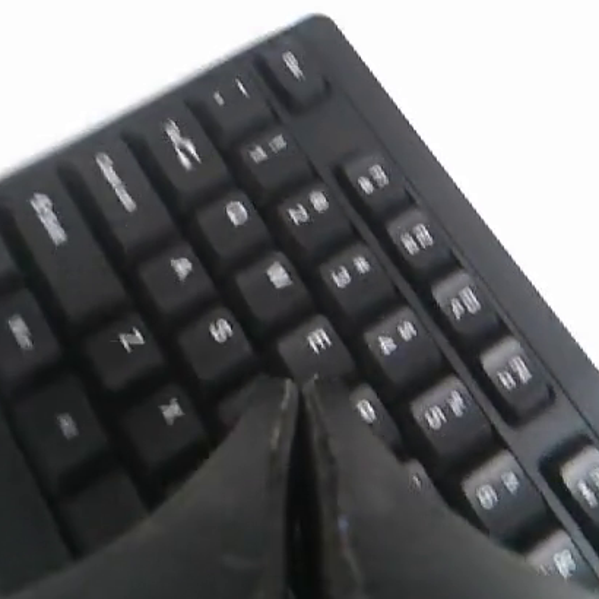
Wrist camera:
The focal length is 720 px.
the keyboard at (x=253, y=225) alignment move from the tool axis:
Left by 1.0 cm, then up by 2.0 cm.
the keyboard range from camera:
18.0 cm.
